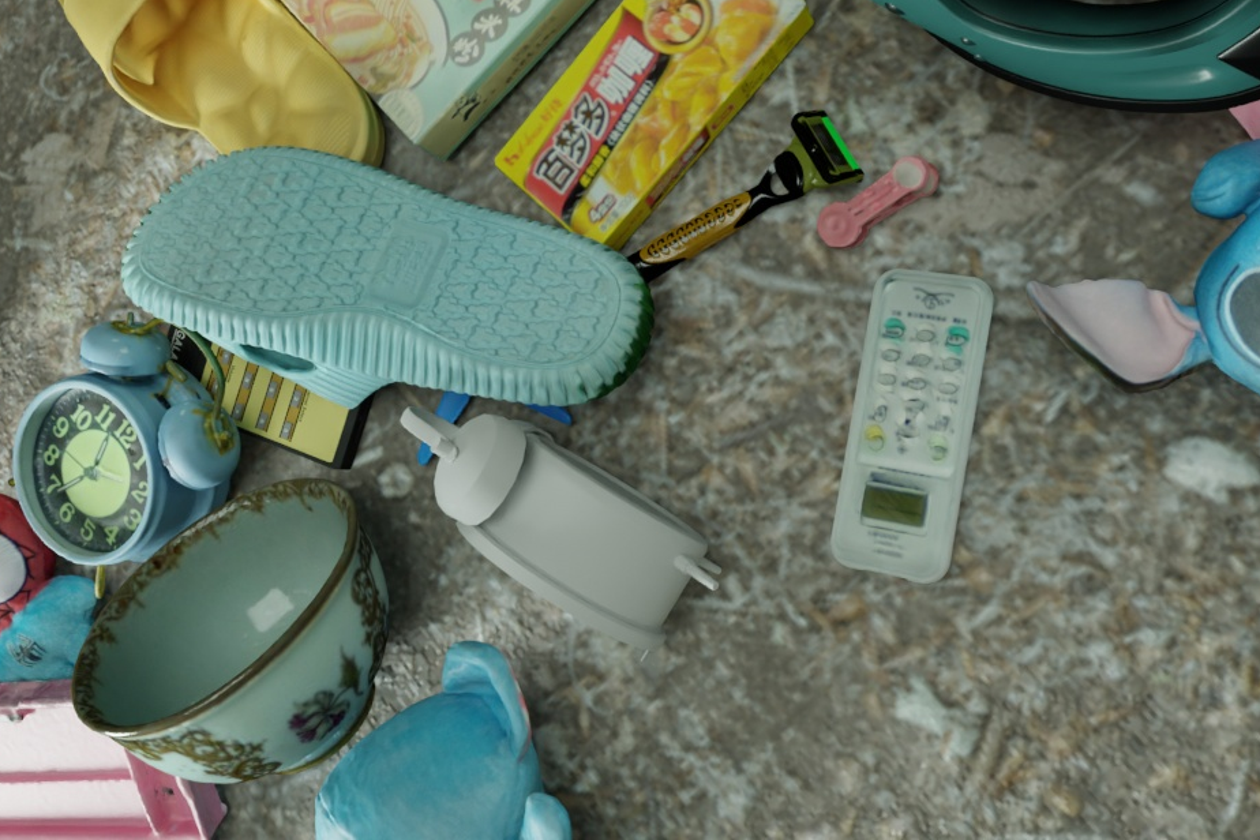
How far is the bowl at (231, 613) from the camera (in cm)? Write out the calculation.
Opposite edges: (83, 643), (386, 643)
Real size ≈ 14.9 cm
Apparent size = 386 - 83 = 303 px
Focal length ≈ 1250 px
Distance from the camera = focal length * real size / apparent size = 1250 * 14.9 / 303 = 61.5 cm
